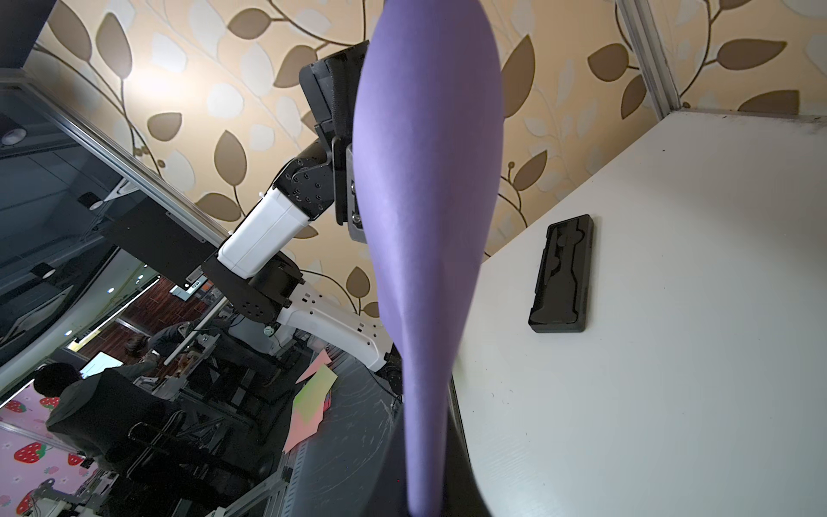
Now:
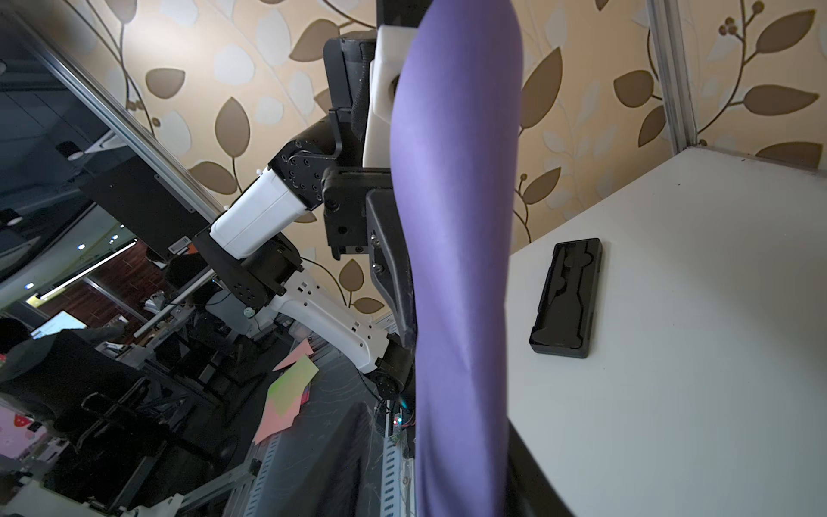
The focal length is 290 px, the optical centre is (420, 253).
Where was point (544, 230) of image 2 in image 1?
[538, 214]
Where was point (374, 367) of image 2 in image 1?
[383, 363]
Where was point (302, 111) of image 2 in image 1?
[291, 133]
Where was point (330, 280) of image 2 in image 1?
[338, 290]
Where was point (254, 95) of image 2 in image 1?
[246, 125]
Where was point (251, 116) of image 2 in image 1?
[246, 145]
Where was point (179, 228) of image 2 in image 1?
[193, 258]
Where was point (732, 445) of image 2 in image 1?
[722, 395]
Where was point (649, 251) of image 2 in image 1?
[638, 220]
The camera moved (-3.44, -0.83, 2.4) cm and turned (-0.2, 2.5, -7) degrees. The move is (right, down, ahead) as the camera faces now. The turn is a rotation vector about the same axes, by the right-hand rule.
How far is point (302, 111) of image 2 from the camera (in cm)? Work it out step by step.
In image 1: (291, 133)
Lens distortion: small, but non-square pixels can throw off triangulation
Depth ~ 64.1 cm
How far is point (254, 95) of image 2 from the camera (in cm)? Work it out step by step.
In image 1: (246, 125)
Lens distortion: small, but non-square pixels can throw off triangulation
Depth ~ 62.2 cm
